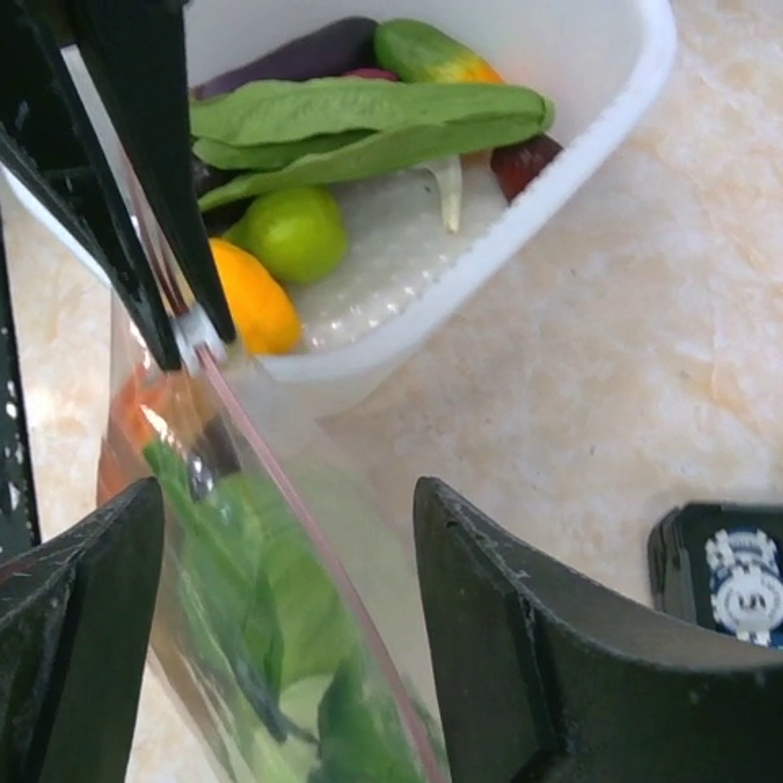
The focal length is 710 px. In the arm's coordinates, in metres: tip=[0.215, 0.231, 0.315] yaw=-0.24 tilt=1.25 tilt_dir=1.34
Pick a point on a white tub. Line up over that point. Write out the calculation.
White tub: at (588, 49)
Where the gripper would land: (290, 502)
Offset right in the picture: about 0.173 m
Offset up in the picture: about 0.324 m
Picture right, in the arm's axes = (cos(yaw), sin(yaw)) = (cos(-0.24), sin(-0.24)) = (0.971, -0.238)
Picture up, in the arm's axes = (-sin(yaw), cos(yaw)) = (0.238, 0.971)
Move = offset right * picture right + offset up * picture up = 0.173 * (0.971, -0.238) + 0.324 * (0.238, 0.971) = (0.245, 0.273) m
Goal = tip + move = (0.215, 0.231) + (0.245, 0.273) = (0.460, 0.504) m
Distance to move = sqrt(0.245^2 + 0.273^2) = 0.367 m
Lined up to begin with (within 0.02 m)? 0.367 >= 0.02, so no
